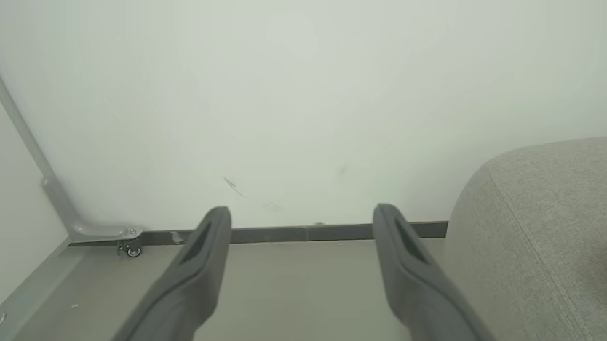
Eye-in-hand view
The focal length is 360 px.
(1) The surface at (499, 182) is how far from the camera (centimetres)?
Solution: The surface at (499, 182) sits about 46.8 cm away.
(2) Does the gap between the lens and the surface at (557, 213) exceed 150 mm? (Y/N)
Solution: Y
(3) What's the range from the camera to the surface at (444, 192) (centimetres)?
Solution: About 85.1 cm.
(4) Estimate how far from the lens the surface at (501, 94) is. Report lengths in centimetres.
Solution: 73.6 cm or so.
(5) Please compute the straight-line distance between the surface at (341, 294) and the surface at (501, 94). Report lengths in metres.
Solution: Around 0.516 m.
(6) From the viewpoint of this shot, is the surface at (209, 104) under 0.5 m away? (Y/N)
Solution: N
